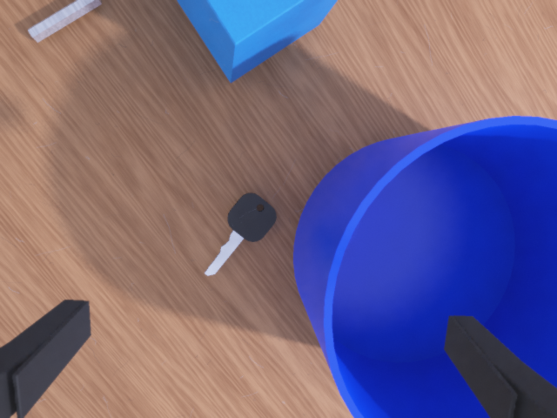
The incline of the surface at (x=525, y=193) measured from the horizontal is 87 degrees.
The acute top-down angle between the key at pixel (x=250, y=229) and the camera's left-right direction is 51 degrees.
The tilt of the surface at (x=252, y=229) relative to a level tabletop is 0 degrees.
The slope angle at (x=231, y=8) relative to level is 0 degrees.
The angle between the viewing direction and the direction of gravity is 10 degrees.
